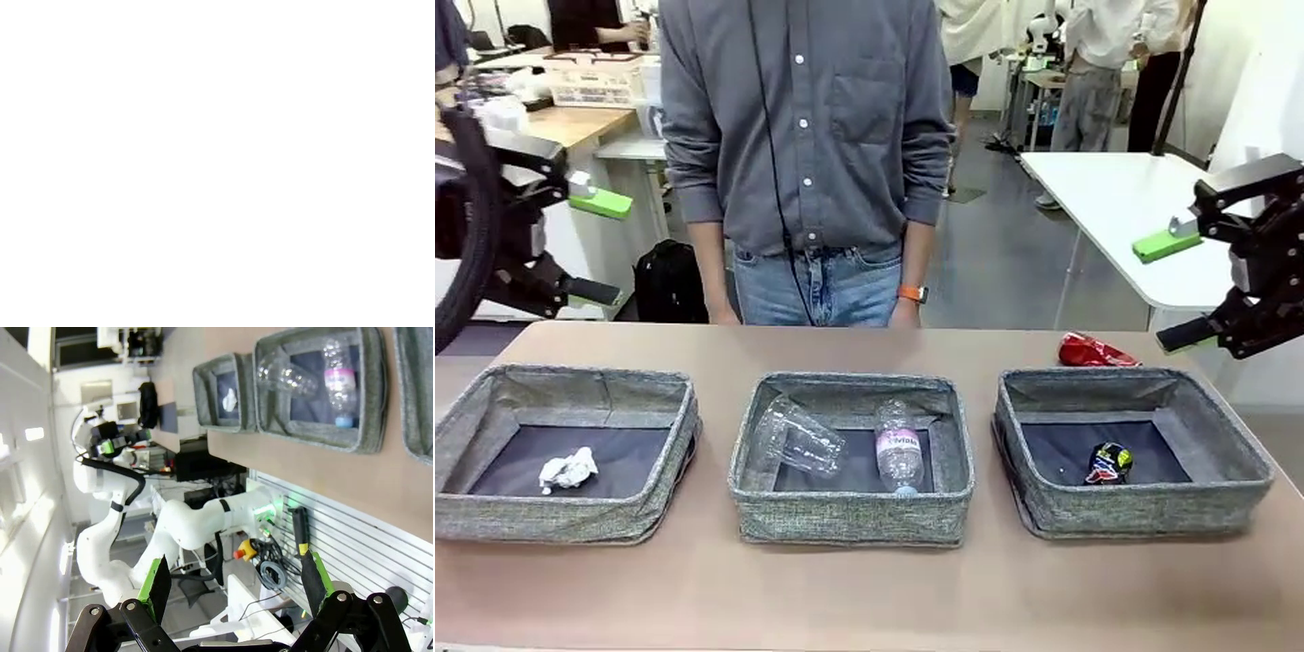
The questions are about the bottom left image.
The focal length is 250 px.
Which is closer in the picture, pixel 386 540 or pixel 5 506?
pixel 386 540

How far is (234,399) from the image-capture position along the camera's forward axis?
2.339 ft

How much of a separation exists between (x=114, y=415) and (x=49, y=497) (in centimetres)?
264.9

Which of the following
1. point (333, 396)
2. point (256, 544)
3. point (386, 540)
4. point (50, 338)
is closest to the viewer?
point (333, 396)

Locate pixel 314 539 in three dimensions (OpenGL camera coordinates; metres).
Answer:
(0.320, -0.142, -0.753)

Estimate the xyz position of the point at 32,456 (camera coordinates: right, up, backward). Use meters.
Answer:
(-2.896, 0.623, -3.132)

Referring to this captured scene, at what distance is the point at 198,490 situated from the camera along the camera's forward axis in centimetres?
309.8

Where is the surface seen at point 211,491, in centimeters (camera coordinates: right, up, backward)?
(-5.7, 5.2, -308.5)

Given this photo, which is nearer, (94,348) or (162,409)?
(162,409)

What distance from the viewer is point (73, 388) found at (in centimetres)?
472.6

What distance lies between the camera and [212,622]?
107.8 centimetres

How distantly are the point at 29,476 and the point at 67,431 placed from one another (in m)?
2.48

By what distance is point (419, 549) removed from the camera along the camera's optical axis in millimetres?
413

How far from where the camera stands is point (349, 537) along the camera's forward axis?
2.020 feet

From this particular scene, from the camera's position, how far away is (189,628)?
114.35 inches

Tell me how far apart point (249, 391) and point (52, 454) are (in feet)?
17.20

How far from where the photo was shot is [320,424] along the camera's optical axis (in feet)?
1.53

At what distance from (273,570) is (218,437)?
555 mm

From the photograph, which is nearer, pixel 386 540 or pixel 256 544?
pixel 386 540

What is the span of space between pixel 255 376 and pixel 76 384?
19.211 ft

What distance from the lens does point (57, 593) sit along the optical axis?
9.891ft

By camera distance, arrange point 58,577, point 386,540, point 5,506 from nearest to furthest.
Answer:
point 386,540 → point 5,506 → point 58,577

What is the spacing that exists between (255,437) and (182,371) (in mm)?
3593
